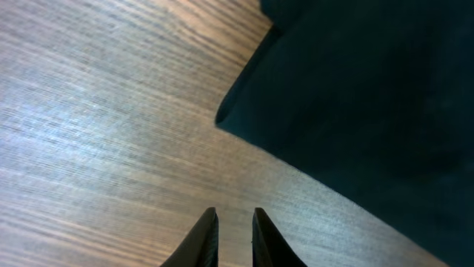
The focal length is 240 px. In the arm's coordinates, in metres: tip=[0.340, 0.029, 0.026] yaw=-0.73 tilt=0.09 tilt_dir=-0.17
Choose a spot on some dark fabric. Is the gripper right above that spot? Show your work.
Dark fabric: at (349, 99)
Where the gripper would land: (230, 167)
Error right in the picture ≈ 0.055 m
Error up in the picture ≈ 0.040 m
Picture right, in the arm's axes = (cos(yaw), sin(yaw)) = (cos(-0.73), sin(-0.73)) = (0.745, -0.667)
Picture up, in the arm's axes = (-sin(yaw), cos(yaw)) = (0.667, 0.745)
Move = error right * picture right + error up * picture up = 0.055 * (0.745, -0.667) + 0.040 * (0.667, 0.745) = (0.068, -0.007) m
New position = tip + move = (0.340, 0.029) + (0.068, -0.007) = (0.408, 0.022) m
Length of the move = sqrt(0.068^2 + (-0.007)^2) = 0.068 m
Lined up (within 0.02 m)? 0.068 >= 0.02, so no
